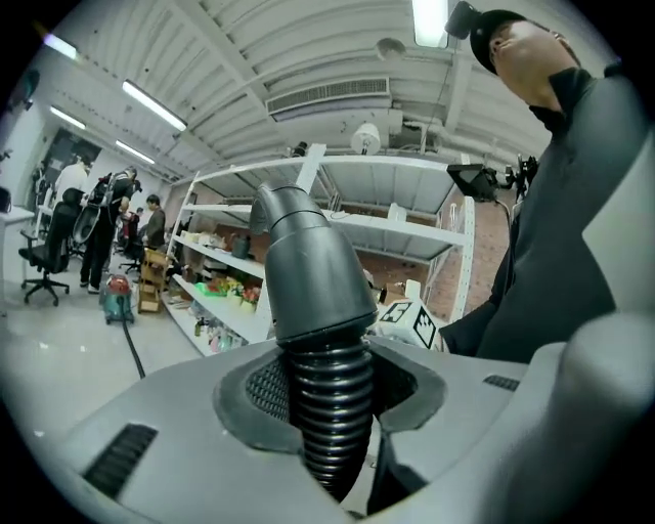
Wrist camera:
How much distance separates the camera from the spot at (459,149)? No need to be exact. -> Around 105 centimeters
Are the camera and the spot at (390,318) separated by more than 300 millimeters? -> Nope
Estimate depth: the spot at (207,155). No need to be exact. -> Around 248 centimeters
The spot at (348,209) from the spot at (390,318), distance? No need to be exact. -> Around 147 centimeters
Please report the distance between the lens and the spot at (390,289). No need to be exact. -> Around 82 centimeters
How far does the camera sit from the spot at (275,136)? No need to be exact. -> Around 199 centimeters
